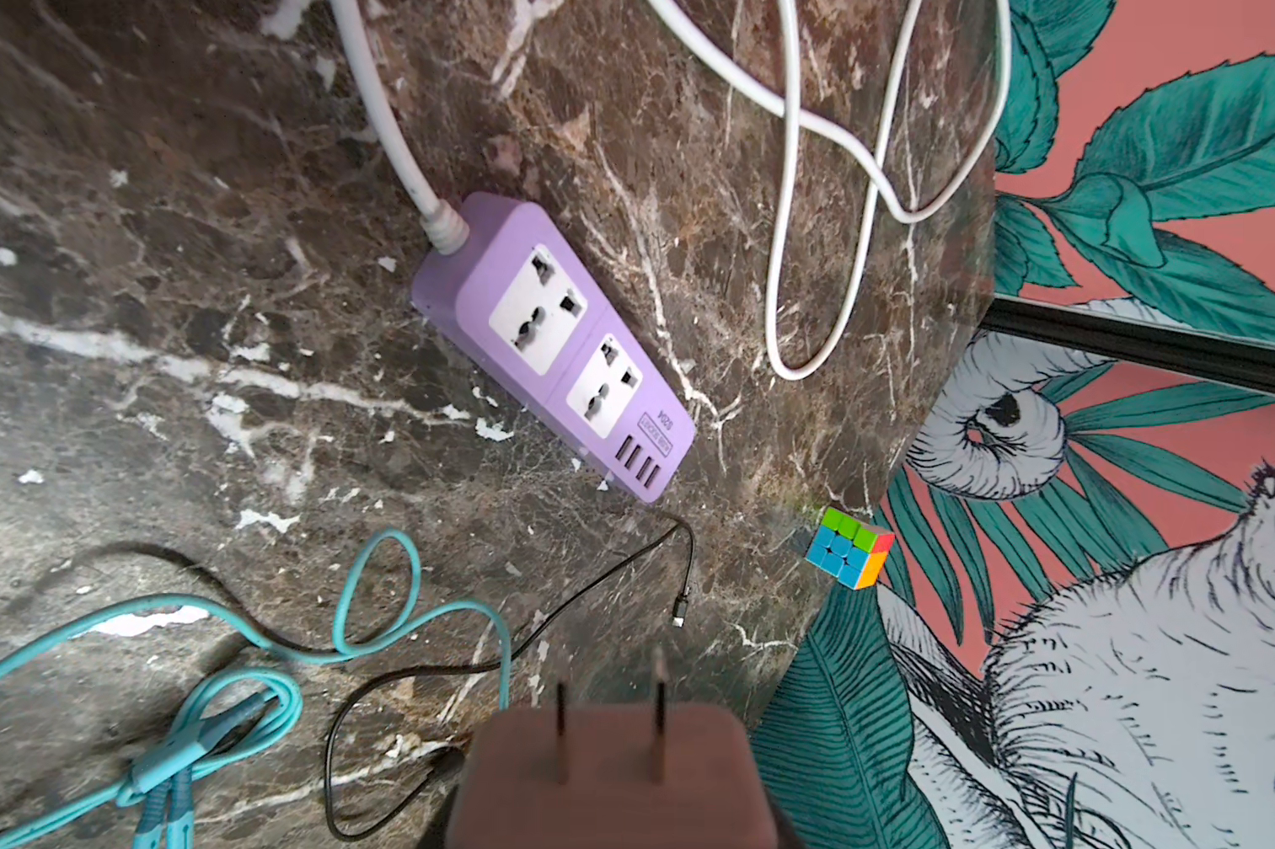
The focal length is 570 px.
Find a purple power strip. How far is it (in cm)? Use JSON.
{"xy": [514, 300], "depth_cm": 20.1}
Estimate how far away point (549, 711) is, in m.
0.08
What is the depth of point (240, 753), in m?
0.22
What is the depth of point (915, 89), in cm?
39.6
